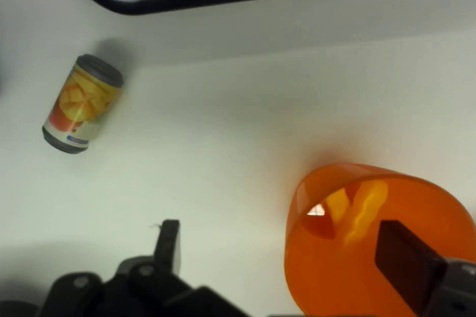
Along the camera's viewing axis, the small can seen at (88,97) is 0.202 meters out.
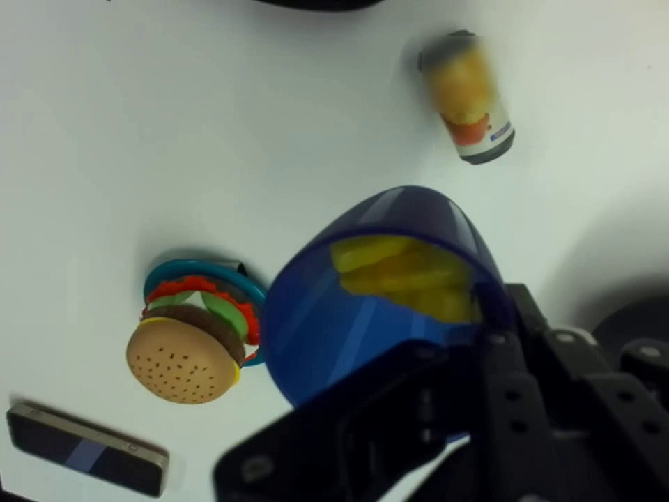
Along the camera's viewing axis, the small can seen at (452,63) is 0.209 meters out.
